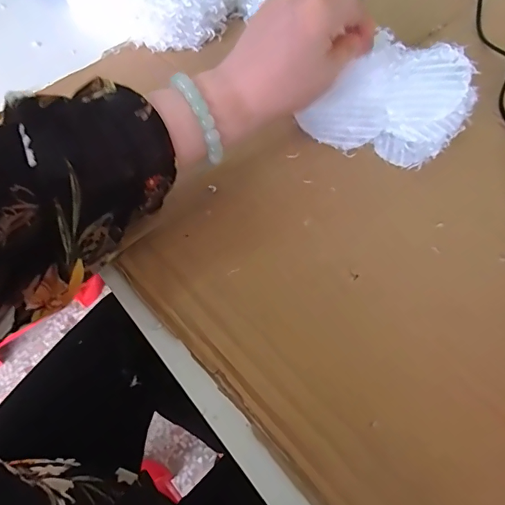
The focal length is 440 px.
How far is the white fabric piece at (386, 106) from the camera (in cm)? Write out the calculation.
Opposite edges: (448, 43), (345, 150)
True size ≈ 12.0 cm
Apparent size = √((448 - 345)² + (150 - 43)²) = 149 px
Depth = focal length · true size / apparent size = 440 · 12.0 / 149 = 35.4 cm
